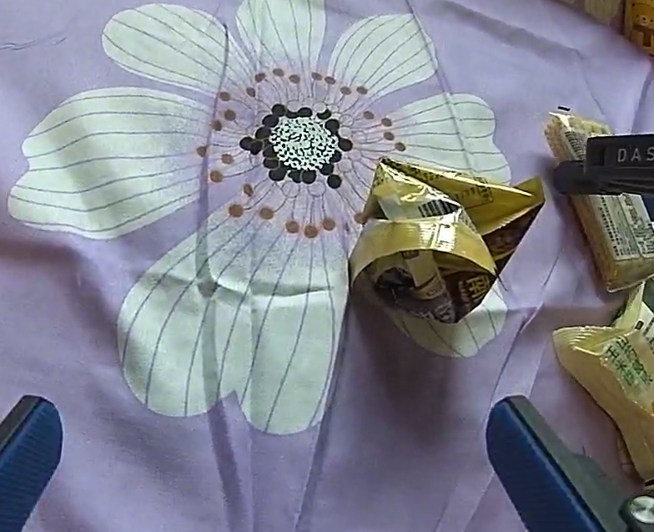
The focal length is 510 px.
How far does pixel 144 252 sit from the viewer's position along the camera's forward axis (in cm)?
18.3

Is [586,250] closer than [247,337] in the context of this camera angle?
No

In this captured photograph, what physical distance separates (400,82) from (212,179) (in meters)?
0.14

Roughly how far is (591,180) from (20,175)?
278mm

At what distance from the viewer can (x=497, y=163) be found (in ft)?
0.90

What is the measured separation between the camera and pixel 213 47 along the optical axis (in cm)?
24.3

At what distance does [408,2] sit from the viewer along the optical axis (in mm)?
323

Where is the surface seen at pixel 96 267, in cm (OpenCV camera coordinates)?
(-8.3, 0.1, 17.3)

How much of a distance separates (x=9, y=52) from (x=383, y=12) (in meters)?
0.23

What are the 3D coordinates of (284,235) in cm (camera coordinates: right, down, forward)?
(-1.7, -1.3, 20.8)

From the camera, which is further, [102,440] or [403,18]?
[403,18]

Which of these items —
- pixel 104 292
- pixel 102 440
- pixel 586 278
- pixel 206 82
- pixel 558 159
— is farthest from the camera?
pixel 558 159

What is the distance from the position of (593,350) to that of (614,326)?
0.03 meters

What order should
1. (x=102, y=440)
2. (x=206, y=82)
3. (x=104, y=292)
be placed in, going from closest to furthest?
1. (x=102, y=440)
2. (x=104, y=292)
3. (x=206, y=82)

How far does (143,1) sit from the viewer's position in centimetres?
24.3

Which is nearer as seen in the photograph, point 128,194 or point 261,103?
point 128,194

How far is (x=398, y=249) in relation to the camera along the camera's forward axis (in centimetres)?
17.3

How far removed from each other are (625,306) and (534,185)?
13.2 cm

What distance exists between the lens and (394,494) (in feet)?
0.57

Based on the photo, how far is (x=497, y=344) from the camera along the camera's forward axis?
218 mm

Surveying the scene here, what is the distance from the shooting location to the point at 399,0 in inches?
12.62

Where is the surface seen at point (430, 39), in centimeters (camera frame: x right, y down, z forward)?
(7.0, -14.7, 30.9)

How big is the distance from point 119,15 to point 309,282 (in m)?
0.18
